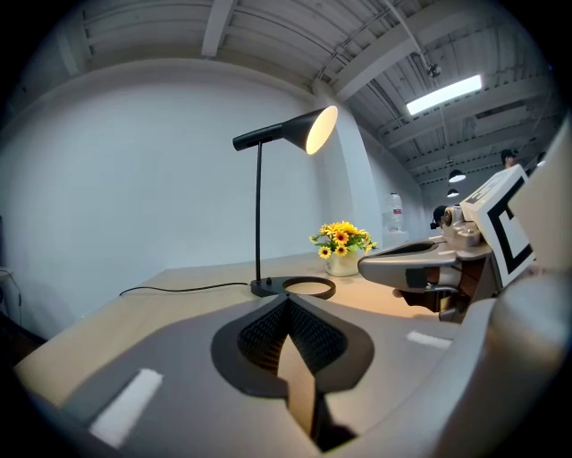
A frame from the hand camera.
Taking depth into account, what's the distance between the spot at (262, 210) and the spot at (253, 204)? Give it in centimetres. around 7.5 cm
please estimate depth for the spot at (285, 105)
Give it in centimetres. around 121.3 cm
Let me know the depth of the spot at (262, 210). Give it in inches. around 36.5 in
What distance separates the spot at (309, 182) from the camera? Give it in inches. around 46.9 in
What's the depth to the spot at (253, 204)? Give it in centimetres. around 90.0 cm
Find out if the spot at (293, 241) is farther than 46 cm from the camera yes
